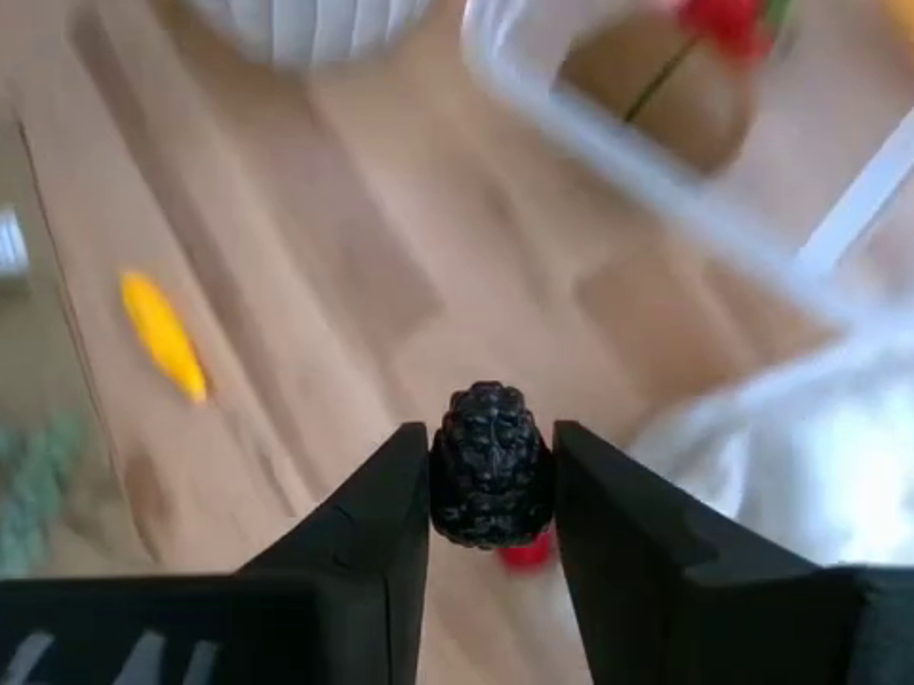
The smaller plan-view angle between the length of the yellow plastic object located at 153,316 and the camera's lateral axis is 57°.
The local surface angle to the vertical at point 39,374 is 87°.
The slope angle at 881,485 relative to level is 13°.
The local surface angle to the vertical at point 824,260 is 89°.
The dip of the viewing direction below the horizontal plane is 78°.
